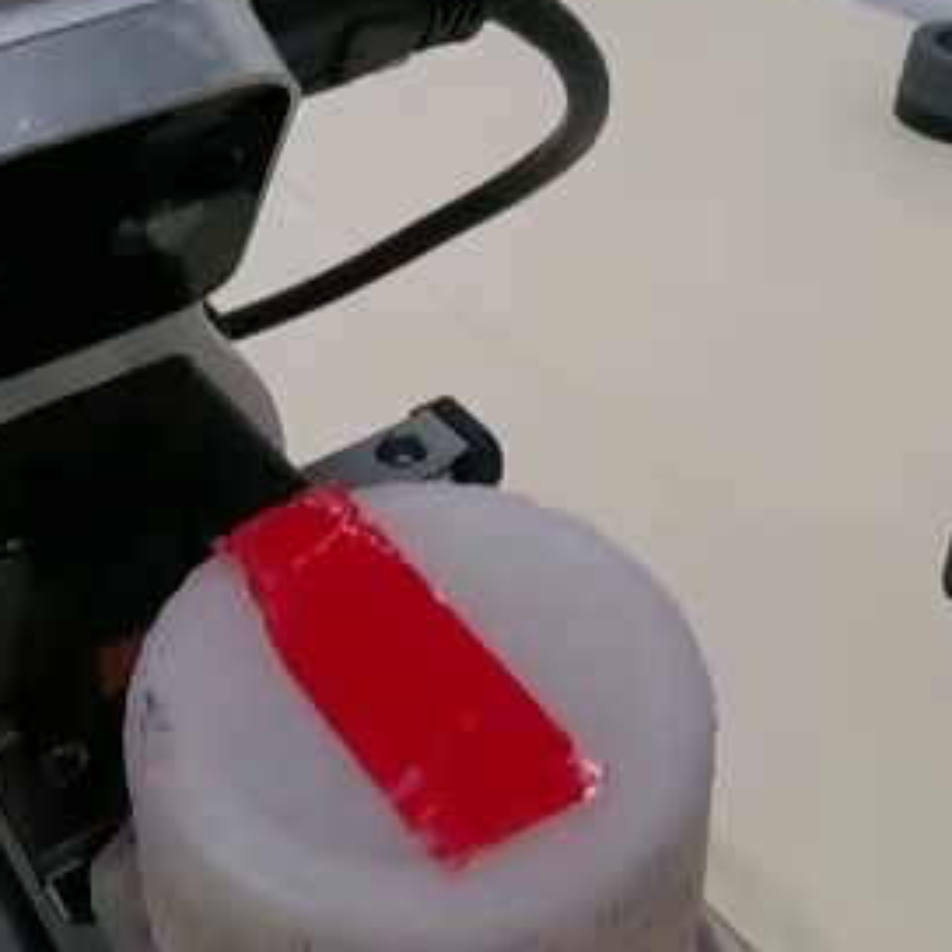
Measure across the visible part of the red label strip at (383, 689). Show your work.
Actual size ≈ 1.2 cm
Edge pixels: (338, 731), (459, 620)
Size in the image = √((459 - 338)² + (731 - 620)²) = 164 px
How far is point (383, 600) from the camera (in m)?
0.10
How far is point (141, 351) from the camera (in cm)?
15.7
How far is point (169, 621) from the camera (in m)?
0.10
